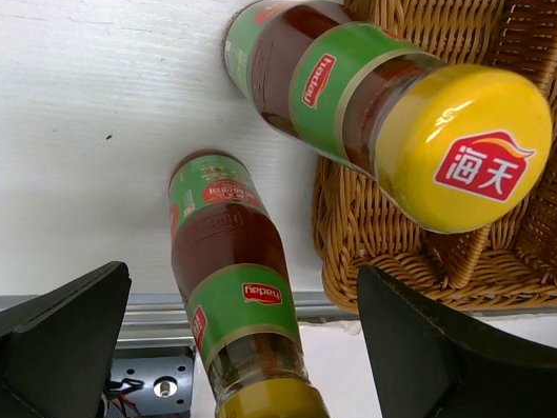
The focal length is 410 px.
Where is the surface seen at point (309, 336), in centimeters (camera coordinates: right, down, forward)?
(2.6, 10.9, 35.0)

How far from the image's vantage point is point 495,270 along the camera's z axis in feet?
1.054

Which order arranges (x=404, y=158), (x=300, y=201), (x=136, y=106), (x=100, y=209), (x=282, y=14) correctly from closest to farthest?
(x=404, y=158) < (x=282, y=14) < (x=136, y=106) < (x=100, y=209) < (x=300, y=201)

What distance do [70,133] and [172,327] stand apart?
0.546 feet

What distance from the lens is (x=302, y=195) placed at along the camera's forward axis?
292 mm

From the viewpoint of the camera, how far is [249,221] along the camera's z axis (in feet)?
0.590

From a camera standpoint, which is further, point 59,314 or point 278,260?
point 278,260

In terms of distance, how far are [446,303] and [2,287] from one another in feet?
0.996

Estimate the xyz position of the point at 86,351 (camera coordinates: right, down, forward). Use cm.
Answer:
(-5.4, 4.0, 11.1)

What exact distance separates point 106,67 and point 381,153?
0.194m

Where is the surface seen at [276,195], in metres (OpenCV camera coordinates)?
(-0.002, -0.009, 0.287)

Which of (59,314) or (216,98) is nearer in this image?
(59,314)

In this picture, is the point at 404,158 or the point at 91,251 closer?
the point at 404,158

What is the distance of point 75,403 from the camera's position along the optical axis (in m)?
0.104

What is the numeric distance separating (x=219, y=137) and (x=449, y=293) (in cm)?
18.6

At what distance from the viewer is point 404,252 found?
0.325m

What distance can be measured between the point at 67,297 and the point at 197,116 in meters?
0.166

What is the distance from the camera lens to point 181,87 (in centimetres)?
24.0

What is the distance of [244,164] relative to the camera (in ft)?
0.889

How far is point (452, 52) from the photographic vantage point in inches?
10.49

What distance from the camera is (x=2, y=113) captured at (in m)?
0.222

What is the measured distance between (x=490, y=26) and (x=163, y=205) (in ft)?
0.767

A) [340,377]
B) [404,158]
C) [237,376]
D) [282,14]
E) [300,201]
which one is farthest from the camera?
[340,377]
